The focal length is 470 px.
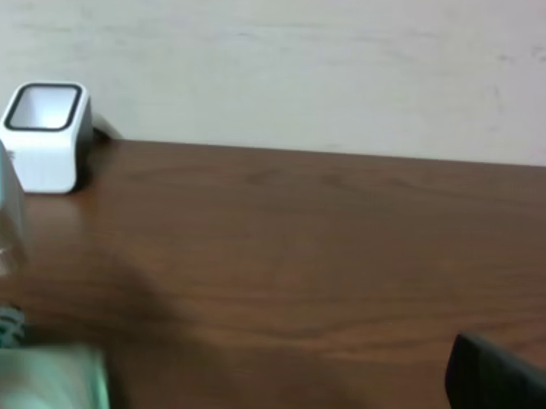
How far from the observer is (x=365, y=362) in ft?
1.057

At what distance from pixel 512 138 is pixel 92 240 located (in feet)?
1.629

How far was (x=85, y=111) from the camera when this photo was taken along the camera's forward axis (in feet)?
1.563

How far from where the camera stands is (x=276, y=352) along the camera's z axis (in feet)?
1.045

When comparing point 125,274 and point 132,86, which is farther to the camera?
point 132,86

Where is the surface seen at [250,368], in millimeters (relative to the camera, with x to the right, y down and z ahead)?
(-15, 107, 304)

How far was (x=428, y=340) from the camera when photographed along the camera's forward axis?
34.8 cm

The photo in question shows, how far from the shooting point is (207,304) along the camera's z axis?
0.350 metres

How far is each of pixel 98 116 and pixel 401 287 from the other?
41.2 cm

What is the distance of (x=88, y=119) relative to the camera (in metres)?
0.498

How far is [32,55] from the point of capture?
0.532 metres

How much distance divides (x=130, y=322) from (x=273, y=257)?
0.458 feet

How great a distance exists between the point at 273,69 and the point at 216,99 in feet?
0.252

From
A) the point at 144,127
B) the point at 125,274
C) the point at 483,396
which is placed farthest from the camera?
the point at 144,127

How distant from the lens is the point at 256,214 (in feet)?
1.536

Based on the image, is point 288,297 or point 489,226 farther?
point 489,226

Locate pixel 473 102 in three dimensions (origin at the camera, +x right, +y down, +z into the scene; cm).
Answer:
(22.7, -11.7, 57.5)

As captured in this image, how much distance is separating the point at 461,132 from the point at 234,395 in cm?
44.4

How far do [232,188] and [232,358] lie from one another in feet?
0.761

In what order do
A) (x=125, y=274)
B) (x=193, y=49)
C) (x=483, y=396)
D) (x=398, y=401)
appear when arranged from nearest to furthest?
1. (x=483, y=396)
2. (x=398, y=401)
3. (x=125, y=274)
4. (x=193, y=49)

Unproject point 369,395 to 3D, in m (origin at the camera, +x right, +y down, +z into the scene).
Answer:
(0.059, 0.119, 0.299)

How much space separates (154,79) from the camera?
55.1 centimetres
